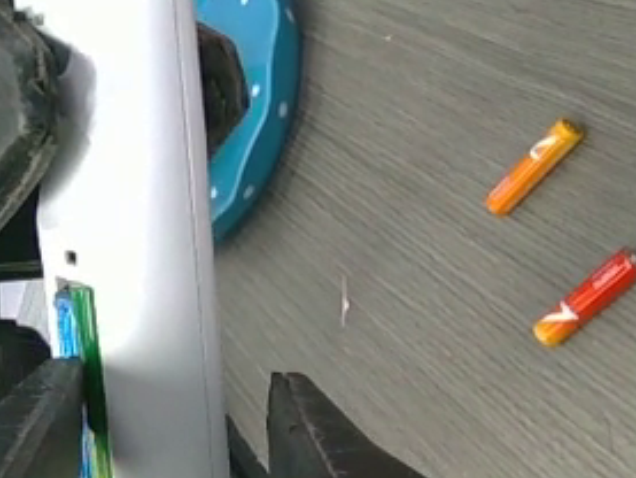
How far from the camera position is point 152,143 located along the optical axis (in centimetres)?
13.1

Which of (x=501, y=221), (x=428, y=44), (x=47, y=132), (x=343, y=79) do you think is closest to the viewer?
(x=47, y=132)

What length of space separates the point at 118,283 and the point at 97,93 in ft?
0.096

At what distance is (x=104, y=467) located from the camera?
141 millimetres

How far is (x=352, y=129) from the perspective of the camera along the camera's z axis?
1.441 feet

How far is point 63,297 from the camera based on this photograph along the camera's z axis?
150 millimetres

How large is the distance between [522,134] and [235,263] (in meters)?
0.200

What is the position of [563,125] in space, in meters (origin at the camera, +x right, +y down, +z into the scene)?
(0.085, -0.040, 0.331)

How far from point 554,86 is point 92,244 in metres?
0.248

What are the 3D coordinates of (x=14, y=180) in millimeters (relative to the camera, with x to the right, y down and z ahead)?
(-49, -10, 142)

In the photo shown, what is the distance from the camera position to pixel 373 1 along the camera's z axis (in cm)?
44.1

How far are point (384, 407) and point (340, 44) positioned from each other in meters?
0.182

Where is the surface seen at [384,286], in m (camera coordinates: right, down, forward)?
(0.028, 0.021, 0.405)

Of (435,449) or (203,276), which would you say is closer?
(203,276)

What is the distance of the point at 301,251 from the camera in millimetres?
457

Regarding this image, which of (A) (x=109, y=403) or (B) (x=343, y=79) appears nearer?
(A) (x=109, y=403)

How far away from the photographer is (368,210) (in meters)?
0.421

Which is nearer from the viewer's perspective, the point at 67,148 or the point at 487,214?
the point at 67,148

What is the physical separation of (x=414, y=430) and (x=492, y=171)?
110mm

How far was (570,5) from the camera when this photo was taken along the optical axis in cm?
34.8

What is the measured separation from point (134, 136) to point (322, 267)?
0.314 meters

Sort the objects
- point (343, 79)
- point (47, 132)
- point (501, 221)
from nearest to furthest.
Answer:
point (47, 132)
point (501, 221)
point (343, 79)

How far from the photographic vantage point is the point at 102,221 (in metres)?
0.137
